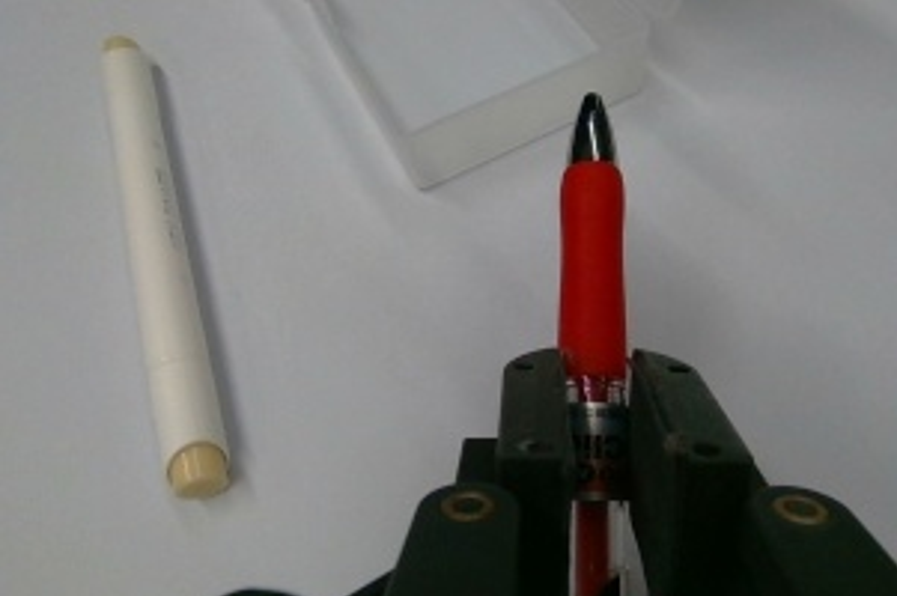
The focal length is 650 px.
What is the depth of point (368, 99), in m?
0.184
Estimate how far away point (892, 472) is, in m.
0.128
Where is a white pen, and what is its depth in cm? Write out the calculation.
Position in the image: (165, 266)
Edge pixels: (132, 273), (187, 262)
Size in the image = sqrt((187 - 132)^2 + (273 - 262)^2) = 56 px
True size ≈ 1.3 cm
Distance from the camera = focal length * true size / size in the image = 650 * 1.3 / 56 = 15.1 cm
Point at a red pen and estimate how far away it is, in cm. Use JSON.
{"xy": [591, 251], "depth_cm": 9.4}
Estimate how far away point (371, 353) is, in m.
0.150
